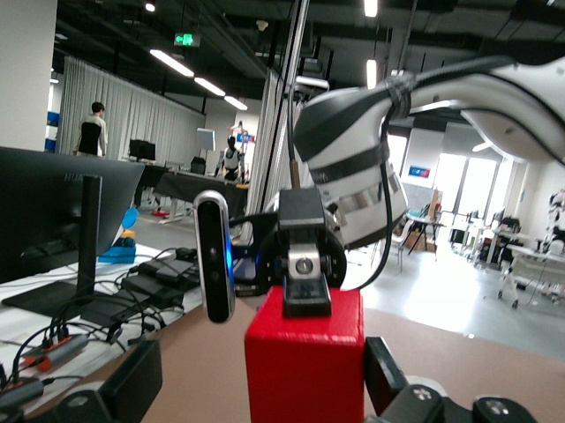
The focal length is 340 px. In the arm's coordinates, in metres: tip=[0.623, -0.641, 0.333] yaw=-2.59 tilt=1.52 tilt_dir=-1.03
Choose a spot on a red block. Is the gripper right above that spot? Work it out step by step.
Red block: pixel (305, 361)
Spot straight below the gripper: (263, 344)
Error right in the picture: about 0.019 m
Error up in the picture: about -0.015 m
Picture right, in the arm's axes = (cos(yaw), sin(yaw)) = (cos(-2.59), sin(-2.59)) = (-0.852, -0.524)
Picture up, in the arm's axes = (-sin(yaw), cos(yaw)) = (0.524, -0.852)
Move = error right * picture right + error up * picture up = 0.019 * (-0.852, -0.524) + (-0.015) * (0.524, -0.852) = (-0.024, 0.003) m
Goal = tip + move = (0.623, -0.641) + (-0.024, 0.003) = (0.599, -0.638) m
Distance to move = sqrt((-0.024)^2 + 0.003^2) = 0.024 m
Lined up (within 0.02 m)? 0.024 >= 0.02, so no
